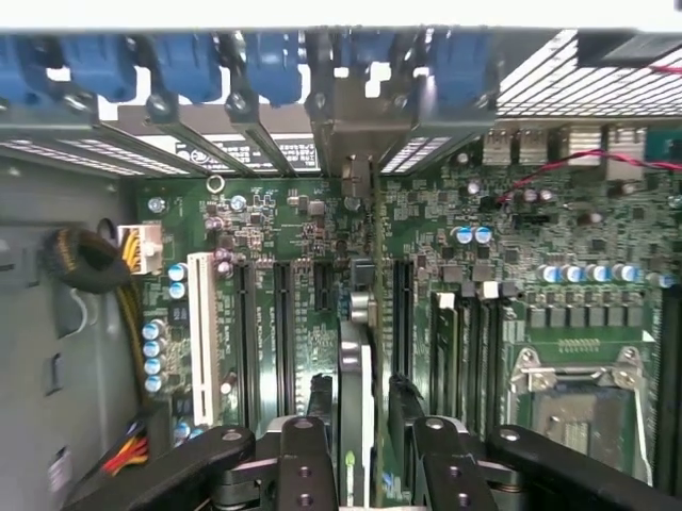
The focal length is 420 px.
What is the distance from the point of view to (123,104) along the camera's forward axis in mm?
104

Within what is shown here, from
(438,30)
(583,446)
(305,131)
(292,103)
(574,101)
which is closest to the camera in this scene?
(438,30)

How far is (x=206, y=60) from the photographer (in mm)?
91

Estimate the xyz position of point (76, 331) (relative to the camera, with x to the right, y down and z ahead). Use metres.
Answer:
(-0.109, 0.030, 0.172)

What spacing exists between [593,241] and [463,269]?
0.230ft

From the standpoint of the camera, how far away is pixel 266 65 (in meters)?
0.092

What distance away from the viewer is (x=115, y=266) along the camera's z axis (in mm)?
173

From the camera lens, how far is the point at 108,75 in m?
0.093

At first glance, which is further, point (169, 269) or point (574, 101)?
point (169, 269)

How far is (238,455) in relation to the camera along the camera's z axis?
9.2 centimetres

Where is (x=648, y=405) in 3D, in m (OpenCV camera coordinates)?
(0.167, 0.078, 0.224)

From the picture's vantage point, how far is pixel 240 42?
0.093 meters

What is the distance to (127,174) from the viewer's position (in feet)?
0.633

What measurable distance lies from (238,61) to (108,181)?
13.3cm

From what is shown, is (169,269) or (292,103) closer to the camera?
(292,103)

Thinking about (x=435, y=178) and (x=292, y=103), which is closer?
(x=292, y=103)

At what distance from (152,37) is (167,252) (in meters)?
0.142

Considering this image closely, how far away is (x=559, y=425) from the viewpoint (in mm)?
224

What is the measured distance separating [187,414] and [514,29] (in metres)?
0.220

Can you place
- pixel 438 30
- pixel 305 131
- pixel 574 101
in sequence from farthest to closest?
pixel 574 101
pixel 305 131
pixel 438 30

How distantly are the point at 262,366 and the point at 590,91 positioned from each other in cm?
18.7

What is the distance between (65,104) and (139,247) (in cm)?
9.7

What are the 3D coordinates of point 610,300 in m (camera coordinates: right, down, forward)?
(0.143, 0.021, 0.220)
